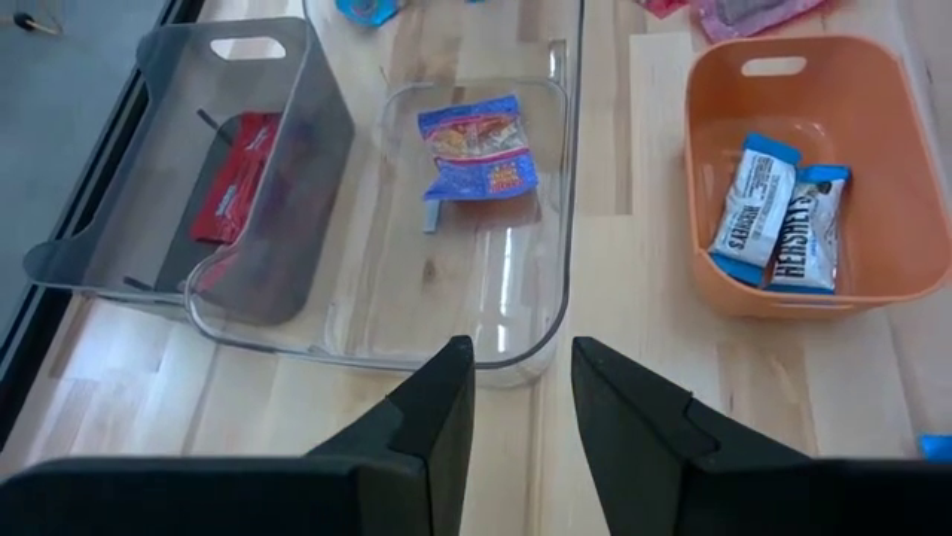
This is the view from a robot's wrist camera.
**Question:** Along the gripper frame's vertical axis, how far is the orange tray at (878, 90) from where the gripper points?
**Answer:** up by 60 millimetres

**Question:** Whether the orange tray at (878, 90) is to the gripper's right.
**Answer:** yes

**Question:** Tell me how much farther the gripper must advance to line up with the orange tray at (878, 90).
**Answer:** 179 millimetres

